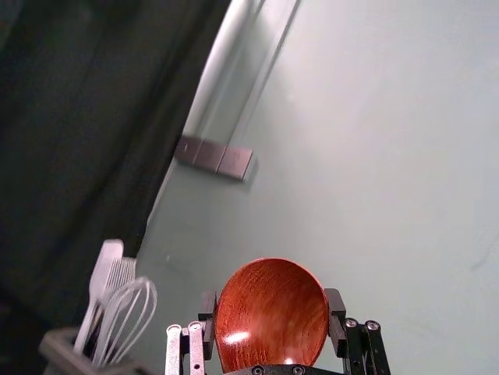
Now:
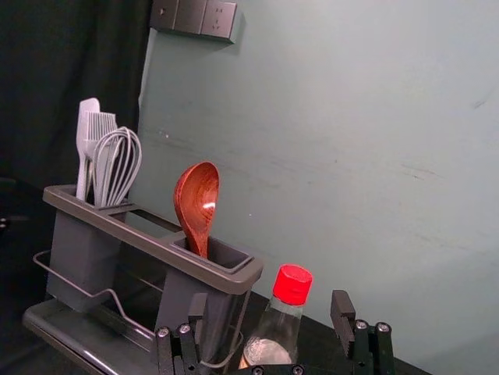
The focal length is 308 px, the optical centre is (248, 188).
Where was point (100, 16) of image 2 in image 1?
[131, 145]
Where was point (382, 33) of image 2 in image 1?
[381, 192]
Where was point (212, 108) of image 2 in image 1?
[217, 237]
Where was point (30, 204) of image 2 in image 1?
[9, 322]
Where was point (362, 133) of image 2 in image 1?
[364, 281]
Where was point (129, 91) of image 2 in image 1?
[140, 210]
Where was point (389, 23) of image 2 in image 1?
[386, 184]
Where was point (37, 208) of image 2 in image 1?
[14, 329]
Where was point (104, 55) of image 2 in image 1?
[126, 177]
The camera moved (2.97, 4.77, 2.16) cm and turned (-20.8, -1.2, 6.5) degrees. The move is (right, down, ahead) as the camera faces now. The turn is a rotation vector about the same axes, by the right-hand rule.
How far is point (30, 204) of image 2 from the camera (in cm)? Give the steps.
In image 1: (9, 322)
Lens distortion: small
Corrected for the turn = (9, 322) rotated by (20.8, 1.2, -6.5) degrees = (50, 224)
Disparity in x = 50 − 30 = 20 px
Pixels from centre = 50 − 248 = -198 px
Depth = (focal length × move right − pixels from centre × move ahead) ÷ disparity = (308 × 2.97 − (-198) × 2.16) ÷ 20 = (914.76 − (-427.68)) ÷ 20 = 1342.44 ÷ 20 = 67.1 cm
